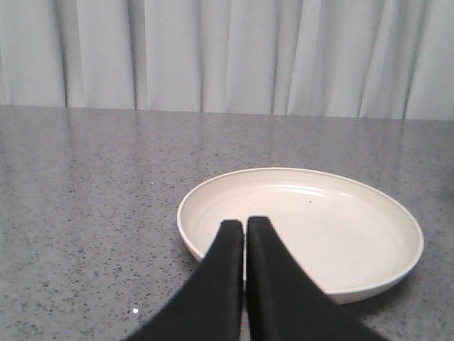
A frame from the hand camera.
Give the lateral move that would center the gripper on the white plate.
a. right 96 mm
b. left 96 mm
a. right 96 mm

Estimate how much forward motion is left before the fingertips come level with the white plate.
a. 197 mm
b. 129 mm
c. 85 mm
a. 197 mm

